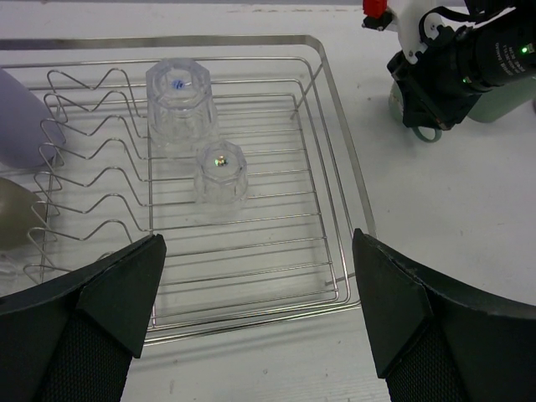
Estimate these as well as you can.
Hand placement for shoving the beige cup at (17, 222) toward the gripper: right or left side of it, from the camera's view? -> left
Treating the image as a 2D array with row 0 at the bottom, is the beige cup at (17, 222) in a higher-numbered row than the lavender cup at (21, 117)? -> no
